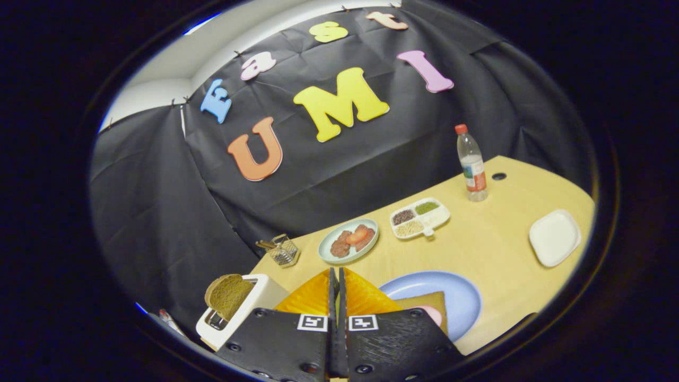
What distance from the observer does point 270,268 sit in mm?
557

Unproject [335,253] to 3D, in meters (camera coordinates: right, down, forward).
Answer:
(-0.026, 0.198, 0.471)

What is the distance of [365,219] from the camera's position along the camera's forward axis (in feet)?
1.870

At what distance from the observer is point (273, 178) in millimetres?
775

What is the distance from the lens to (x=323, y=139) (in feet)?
2.356

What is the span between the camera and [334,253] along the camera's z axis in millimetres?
468

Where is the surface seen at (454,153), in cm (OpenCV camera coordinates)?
(53.3, -22.5, 67.8)

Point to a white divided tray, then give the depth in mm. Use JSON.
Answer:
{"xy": [420, 217], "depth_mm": 451}

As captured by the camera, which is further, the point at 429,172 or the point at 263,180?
the point at 263,180

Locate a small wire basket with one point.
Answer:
(283, 250)

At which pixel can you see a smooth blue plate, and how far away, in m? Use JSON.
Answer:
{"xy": [451, 291], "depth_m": 0.186}

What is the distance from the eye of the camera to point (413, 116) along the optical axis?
645mm

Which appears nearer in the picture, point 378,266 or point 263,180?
point 378,266

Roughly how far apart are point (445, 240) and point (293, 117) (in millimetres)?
796

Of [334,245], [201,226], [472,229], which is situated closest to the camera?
[472,229]

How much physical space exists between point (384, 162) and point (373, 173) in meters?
0.075

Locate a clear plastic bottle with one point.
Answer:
(471,164)

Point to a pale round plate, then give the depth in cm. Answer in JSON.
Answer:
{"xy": [348, 241], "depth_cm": 49.8}

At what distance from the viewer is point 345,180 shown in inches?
29.81

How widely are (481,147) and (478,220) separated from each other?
2.034 ft

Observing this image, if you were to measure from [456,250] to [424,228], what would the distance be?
0.405ft

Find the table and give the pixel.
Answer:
(493, 254)

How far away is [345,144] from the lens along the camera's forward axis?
0.717 metres
